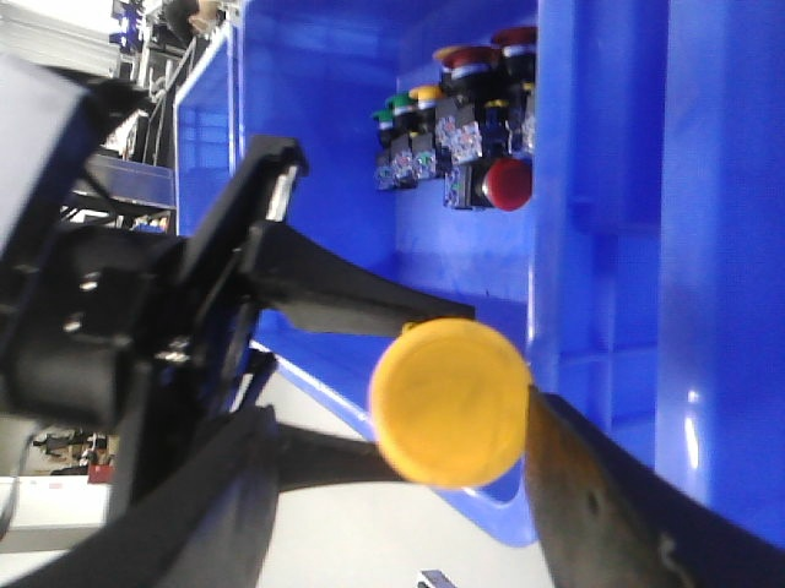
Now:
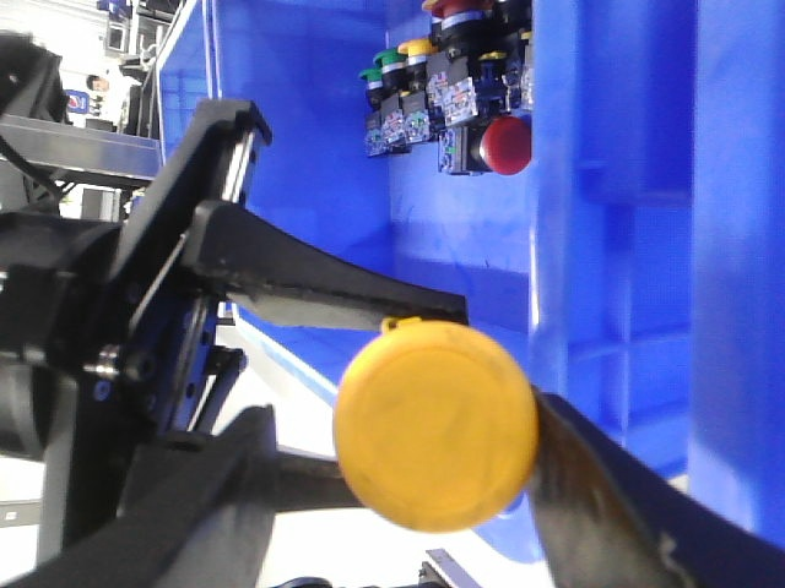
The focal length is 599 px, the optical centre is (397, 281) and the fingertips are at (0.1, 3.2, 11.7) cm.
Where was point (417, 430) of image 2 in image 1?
[436, 401]
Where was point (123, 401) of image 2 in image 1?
[178, 389]
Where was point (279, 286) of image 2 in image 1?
[318, 292]
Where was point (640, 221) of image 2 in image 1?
[622, 249]
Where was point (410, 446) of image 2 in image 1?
[430, 413]
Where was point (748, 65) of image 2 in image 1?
[704, 121]
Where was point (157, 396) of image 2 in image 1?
[207, 386]
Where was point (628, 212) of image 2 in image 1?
[613, 242]
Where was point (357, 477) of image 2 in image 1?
[390, 441]
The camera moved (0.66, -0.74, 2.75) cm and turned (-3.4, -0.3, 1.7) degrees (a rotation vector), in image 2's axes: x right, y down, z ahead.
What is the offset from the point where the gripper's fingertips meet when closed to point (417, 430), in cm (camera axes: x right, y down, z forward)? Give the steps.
Same point in image 1: (436, 401)
Lens distortion: small
With the camera's turn undone = (436, 401) rotated by (3.4, 0.3, -1.7) degrees = (442, 363)
Shift in y = 363 - 430 = -67 px
Pixels from centre = 363 - 281 = 82 px
Depth = (focal length * move down - pixels from centre * move ahead) / shift = (599 * (-0.74) - 82 * 2.75) / (-67) = (-443.26 - 225.5) / (-67) = -668.76 / (-67) = 10.0 cm
Right of the camera = (x - centre x) * depth / focal length = (417 - 397) * 10.0 / 599 = 0.3 cm
Down from the camera = (y - centre y) * depth / focal length = (430 - 281) * 10.0 / 599 = 2.5 cm
From the fingertips = (right, down, depth) - fingertips = (0.3, 2.5, 10.0) - (0.1, 3.2, 11.7) = (0.2, -0.7, -1.7) cm
Between the fingers? maybe
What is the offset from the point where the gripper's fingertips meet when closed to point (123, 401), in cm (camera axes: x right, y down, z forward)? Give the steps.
Same point in image 1: (178, 389)
Lens distortion: small
With the camera's turn undone = (178, 389) rotated by (3.4, 0.3, -1.7) degrees = (186, 359)
Shift in x = 186 - 123 = 63 px
Pixels from centre = 186 - 397 = -211 px
Depth = (focal length * move right - pixels from centre * move ahead) / shift = (599 * 0.66 - (-211) * 2.75) / 63 = (395.34 - (-580.25)) / 63 = 975.59 / 63 = 15.5 cm
Right of the camera = (x - centre x) * depth / focal length = (123 - 397) * 15.5 / 599 = -7.1 cm
Down from the camera = (y - centre y) * depth / focal length = (401 - 281) * 15.5 / 599 = 3.1 cm
From the fingertips = (right, down, depth) - fingertips = (-7.1, 3.1, 15.5) - (0.1, 3.2, 11.7) = (-7.2, -0.1, 3.8) cm
Between the fingers? no
